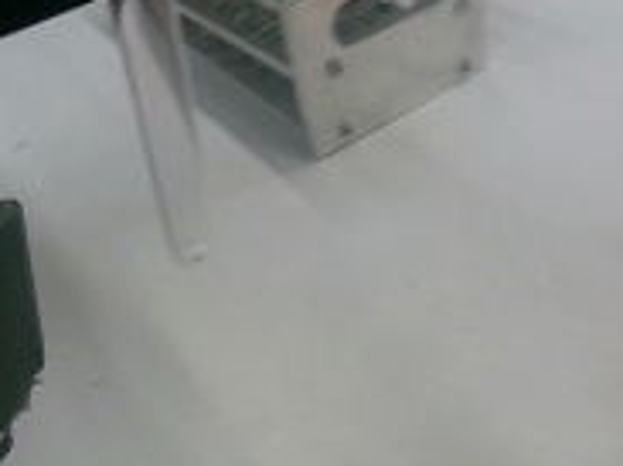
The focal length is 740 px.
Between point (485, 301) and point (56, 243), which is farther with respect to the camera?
point (56, 243)

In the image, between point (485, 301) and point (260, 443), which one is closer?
point (260, 443)

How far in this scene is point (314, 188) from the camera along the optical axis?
311 mm

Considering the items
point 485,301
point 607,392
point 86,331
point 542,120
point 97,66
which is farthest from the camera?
point 97,66

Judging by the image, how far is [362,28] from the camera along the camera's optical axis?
0.31 m

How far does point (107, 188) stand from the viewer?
1.114ft

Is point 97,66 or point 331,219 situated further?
point 97,66

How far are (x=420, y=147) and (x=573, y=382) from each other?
5.26 inches

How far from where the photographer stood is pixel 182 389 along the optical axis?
0.798 feet

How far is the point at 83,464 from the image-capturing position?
22.9 cm

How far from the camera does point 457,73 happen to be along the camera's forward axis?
13.59 inches

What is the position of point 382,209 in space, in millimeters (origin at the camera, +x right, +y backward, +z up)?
(28, -292, 9)

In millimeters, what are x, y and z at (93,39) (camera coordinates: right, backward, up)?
(-136, -467, 122)

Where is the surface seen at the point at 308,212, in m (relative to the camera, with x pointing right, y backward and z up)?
(-0.001, -0.300, 0.008)

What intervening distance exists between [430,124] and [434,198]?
0.05m

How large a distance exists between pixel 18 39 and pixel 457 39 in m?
0.30

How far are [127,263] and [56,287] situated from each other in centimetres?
2.9

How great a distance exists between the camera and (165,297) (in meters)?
0.28

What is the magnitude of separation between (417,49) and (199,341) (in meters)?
0.16

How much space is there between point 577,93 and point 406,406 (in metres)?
0.18

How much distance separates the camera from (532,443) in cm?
20.4

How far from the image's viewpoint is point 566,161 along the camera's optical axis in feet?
0.96

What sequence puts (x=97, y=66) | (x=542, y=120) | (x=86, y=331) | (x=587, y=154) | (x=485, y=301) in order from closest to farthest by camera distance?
(x=485, y=301)
(x=86, y=331)
(x=587, y=154)
(x=542, y=120)
(x=97, y=66)
